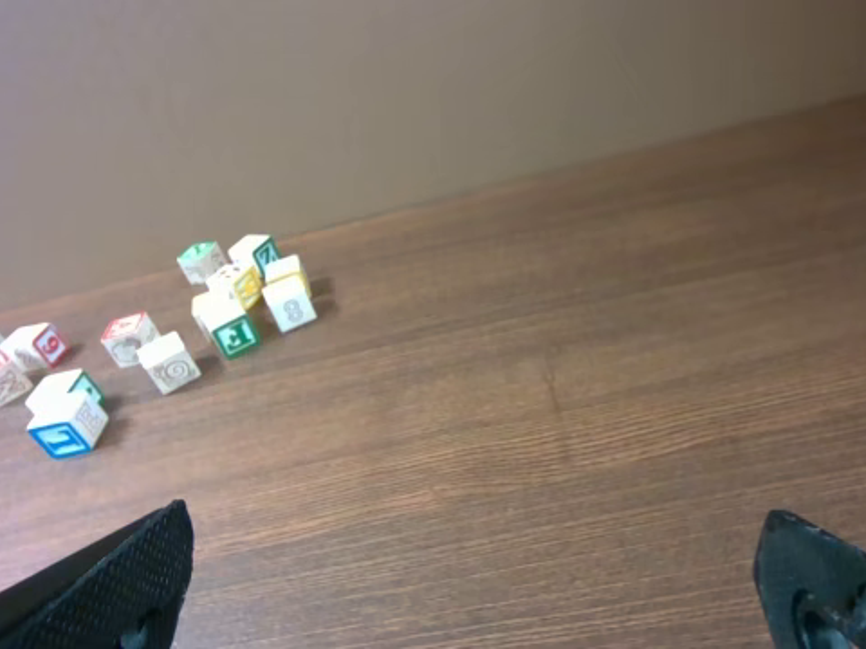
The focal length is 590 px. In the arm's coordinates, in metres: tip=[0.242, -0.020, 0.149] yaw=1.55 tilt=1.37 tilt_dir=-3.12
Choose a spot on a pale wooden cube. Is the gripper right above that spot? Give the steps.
Pale wooden cube: at (165, 359)
Spot straight below the gripper: below the image
Offset right in the image ≈ -0.258 m
Offset up in the image ≈ 0.265 m
Image right, in the arm's axes = (cos(yaw), sin(yaw)) = (cos(1.55), sin(1.55)) = (0.021, 1.000)
Image up, in the arm's axes = (-sin(yaw), cos(yaw)) = (-1.000, 0.021)
Move = offset right * image right + offset up * image up = -0.258 * (0.021, 1.000) + 0.265 * (-1.000, 0.021) = (-0.270, -0.252) m
New position = tip + move = (0.242, -0.020) + (-0.270, -0.252) = (-0.028, -0.272) m
Length of the move = sqrt((-0.270)^2 + (-0.252)^2) = 0.369 m
Lined up (within 0.02 m)? 0.369 >= 0.02, so no
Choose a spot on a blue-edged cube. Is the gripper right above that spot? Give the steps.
Blue-edged cube: at (65, 429)
Spot straight below the gripper: below the image
Offset right in the image ≈ -0.307 m
Offset up in the image ≈ 0.210 m
Image right, in the arm's axes = (cos(yaw), sin(yaw)) = (cos(1.55), sin(1.55)) = (0.021, 1.000)
Image up, in the arm's axes = (-sin(yaw), cos(yaw)) = (-1.000, 0.021)
Move = offset right * image right + offset up * image up = -0.307 * (0.021, 1.000) + 0.210 * (-1.000, 0.021) = (-0.216, -0.303) m
New position = tip + move = (0.242, -0.020) + (-0.216, -0.303) = (0.026, -0.323) m
Length of the move = sqrt((-0.216)^2 + (-0.303)^2) = 0.372 m
Lined up (within 0.02 m)? 0.372 >= 0.02, so no
